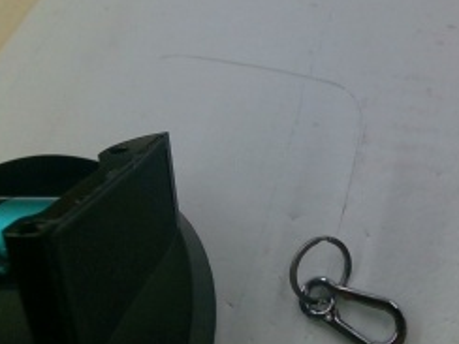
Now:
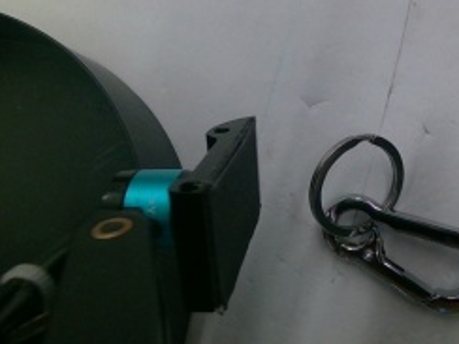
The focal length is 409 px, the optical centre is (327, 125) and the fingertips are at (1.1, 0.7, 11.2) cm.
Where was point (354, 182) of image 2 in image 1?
[321, 268]
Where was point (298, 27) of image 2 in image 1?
[286, 168]
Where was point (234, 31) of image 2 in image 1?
[245, 171]
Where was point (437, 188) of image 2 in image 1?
[374, 272]
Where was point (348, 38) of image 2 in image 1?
[318, 175]
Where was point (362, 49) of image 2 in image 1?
[326, 182]
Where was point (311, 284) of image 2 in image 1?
[291, 340]
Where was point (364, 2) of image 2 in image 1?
[327, 152]
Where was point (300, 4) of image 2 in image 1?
[287, 154]
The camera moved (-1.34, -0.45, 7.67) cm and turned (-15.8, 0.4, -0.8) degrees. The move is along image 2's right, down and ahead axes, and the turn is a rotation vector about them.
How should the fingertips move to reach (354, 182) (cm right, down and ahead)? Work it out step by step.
Match in image 1: (321, 268)
Lens distortion: small
With the camera's turn undone = (321, 268) rotated by (15.8, -0.4, 0.8) degrees = (317, 150)
Disparity in x = 317 - 354 = -37 px
Pixels from centre = 317 - 327 = -10 px
Depth = (focal length · move right - pixels from centre · move ahead) / disparity = (409 · (-1.34) - (-10) · 7.67) / (-37) = (-548.06 - (-76.7)) / (-37) = -471.36 / (-37) = 12.7 cm
Right of the camera = (x - centre x) · depth / focal length = (354 - 327) · 12.7 / 409 = 0.8 cm
Down from the camera = (y - centre y) · depth / focal length = (182 - 125) · 12.7 / 409 = 1.8 cm
From the fingertips = (right, down, depth) - fingertips = (0.8, 1.8, 12.7) - (1.1, 0.7, 11.2) = (-0.3, 1.1, 1.5) cm
Is that point where the fingertips would close? maybe
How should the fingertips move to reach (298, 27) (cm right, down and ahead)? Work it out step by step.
Match in image 1: (286, 168)
Lens distortion: small
With the camera's turn undone = (286, 168) rotated by (15.8, -0.4, 0.8) degrees = (283, 54)
Disparity in y = 54 - 27 = 27 px
Pixels from centre = 54 - 125 = -71 px
Depth = (focal length · move down - pixels from centre · move ahead) / disparity = (409 · (-0.45) - (-71) · 7.67) / 27 = (-184.05 - (-544.57)) / 27 = 360.52 / 27 = 13.4 cm
Right of the camera = (x - centre x) · depth / focal length = (298 - 327) · 13.4 / 409 = -1.0 cm
Down from the camera = (y - centre y) · depth / focal length = (27 - 125) · 13.4 / 409 = -3.2 cm
From the fingertips = (right, down, depth) - fingertips = (-1.0, -3.2, 13.4) - (1.1, 0.7, 11.2) = (-2.1, -3.9, 2.2) cm
Is that point where the fingertips would close? no
